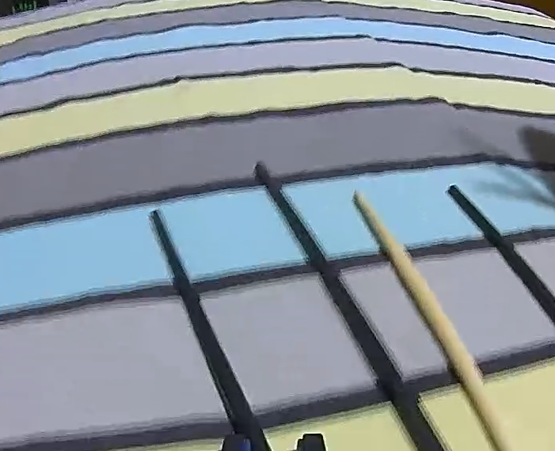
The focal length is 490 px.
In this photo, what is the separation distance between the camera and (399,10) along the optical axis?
0.415 meters

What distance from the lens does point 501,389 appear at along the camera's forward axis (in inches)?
5.25

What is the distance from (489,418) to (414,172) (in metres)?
0.117

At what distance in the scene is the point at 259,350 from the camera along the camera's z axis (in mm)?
143

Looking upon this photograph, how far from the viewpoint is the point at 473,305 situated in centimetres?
15.8

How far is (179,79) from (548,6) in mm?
1577

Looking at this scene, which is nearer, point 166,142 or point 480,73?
point 166,142

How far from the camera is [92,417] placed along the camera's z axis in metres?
0.124

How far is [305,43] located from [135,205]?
19.2cm

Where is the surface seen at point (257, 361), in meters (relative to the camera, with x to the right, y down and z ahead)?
(-0.006, 0.040, 0.140)

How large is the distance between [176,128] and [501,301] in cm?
16.5

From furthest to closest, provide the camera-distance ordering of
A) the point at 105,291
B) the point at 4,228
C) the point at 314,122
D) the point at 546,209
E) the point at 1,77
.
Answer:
1. the point at 1,77
2. the point at 314,122
3. the point at 546,209
4. the point at 4,228
5. the point at 105,291

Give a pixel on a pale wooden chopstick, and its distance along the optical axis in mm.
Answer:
(440, 326), 149 mm

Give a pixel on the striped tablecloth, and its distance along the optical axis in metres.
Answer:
(43,263), 0.167 metres

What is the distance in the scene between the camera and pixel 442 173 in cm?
21.3

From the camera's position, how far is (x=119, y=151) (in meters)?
0.219

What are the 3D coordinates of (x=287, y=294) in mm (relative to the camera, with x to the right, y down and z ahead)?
(3, 23, 159)

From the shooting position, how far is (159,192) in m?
0.196

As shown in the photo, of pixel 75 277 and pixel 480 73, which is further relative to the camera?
pixel 480 73
